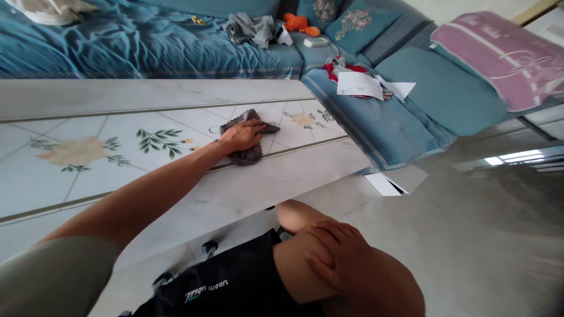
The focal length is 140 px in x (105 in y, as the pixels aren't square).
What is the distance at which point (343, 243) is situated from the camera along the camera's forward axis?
0.828 feet

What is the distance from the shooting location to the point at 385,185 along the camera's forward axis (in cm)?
122.9

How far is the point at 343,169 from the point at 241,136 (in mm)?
359

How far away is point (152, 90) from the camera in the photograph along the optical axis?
0.41 metres

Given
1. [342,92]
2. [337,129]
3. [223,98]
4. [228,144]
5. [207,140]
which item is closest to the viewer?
[228,144]

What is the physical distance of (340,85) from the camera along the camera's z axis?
0.81 meters

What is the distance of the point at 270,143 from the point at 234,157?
0.13 meters

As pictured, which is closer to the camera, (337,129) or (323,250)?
(323,250)

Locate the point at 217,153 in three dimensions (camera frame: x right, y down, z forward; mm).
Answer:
(-131, -13, 308)

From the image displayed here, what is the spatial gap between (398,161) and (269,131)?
746 millimetres

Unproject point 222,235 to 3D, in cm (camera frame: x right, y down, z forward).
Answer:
(-24.2, 47.4, 63.3)

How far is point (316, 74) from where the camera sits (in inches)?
35.12

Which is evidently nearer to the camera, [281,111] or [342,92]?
[281,111]

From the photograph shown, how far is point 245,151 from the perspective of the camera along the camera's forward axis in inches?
14.81

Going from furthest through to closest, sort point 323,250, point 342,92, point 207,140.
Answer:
point 342,92, point 207,140, point 323,250

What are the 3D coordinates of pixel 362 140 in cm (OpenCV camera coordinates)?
(49.5, -12.8, 78.0)

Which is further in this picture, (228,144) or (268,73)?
(268,73)

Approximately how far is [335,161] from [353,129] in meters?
0.47

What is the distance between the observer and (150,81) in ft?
1.40

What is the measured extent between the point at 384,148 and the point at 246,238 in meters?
0.91

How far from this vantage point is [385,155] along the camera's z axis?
74.3cm

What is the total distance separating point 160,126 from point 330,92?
0.90m

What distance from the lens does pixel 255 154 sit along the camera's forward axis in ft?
1.25
